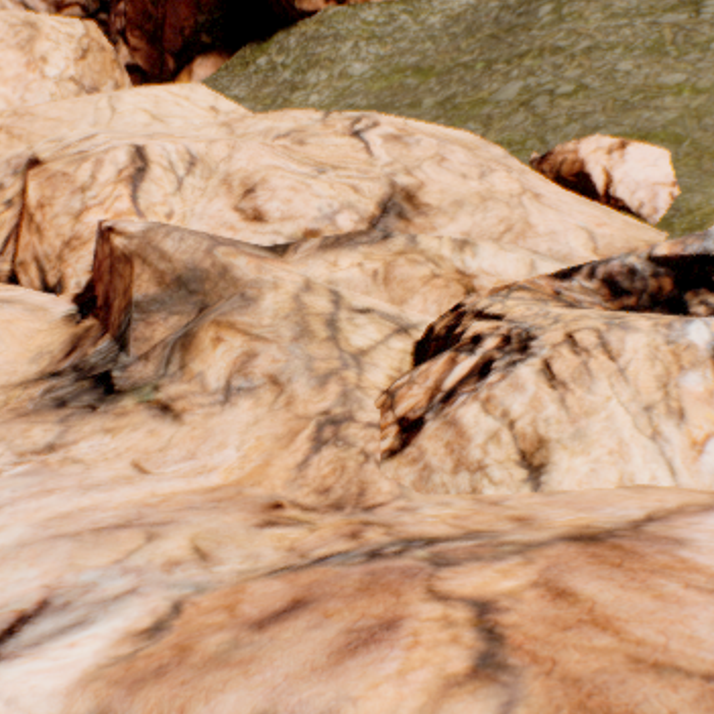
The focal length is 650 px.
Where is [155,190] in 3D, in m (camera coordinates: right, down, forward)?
(-4.47, -3.69, 13.83)

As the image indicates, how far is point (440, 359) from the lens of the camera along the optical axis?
7.22 m

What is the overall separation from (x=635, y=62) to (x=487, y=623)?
22586mm

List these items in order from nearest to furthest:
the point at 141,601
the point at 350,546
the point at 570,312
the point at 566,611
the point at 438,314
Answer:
the point at 566,611
the point at 141,601
the point at 350,546
the point at 570,312
the point at 438,314

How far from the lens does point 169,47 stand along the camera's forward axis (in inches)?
1611

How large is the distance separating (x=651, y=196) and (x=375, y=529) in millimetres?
12896

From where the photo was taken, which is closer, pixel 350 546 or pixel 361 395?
pixel 350 546

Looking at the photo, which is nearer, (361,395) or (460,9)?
(361,395)

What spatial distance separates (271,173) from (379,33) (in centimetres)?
2204

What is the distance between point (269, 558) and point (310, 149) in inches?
528

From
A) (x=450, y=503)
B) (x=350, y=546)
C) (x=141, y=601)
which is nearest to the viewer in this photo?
(x=141, y=601)

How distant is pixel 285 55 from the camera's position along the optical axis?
33474mm

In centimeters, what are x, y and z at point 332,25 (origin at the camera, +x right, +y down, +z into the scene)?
(-136, -1728, 3316)

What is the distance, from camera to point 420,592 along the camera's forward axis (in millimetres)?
3099

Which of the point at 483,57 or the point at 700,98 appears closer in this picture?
the point at 700,98

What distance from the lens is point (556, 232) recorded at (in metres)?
13.7

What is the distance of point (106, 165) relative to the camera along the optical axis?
13.7 meters

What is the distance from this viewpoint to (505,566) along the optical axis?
132 inches

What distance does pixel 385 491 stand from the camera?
603 centimetres

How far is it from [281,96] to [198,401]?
83.9ft

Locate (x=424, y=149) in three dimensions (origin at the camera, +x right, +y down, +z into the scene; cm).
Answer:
(160, -518, 1620)

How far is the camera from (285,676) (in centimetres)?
257

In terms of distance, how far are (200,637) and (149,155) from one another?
42.2 feet
